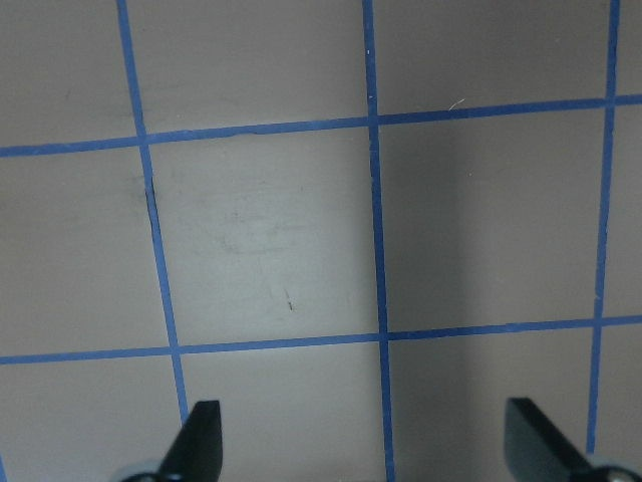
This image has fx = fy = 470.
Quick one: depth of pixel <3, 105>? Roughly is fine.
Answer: about 48 cm
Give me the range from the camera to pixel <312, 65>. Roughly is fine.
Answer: about 47 cm
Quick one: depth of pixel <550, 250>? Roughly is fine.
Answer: about 50 cm
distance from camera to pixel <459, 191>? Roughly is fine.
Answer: about 49 cm
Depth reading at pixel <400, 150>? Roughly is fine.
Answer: about 48 cm
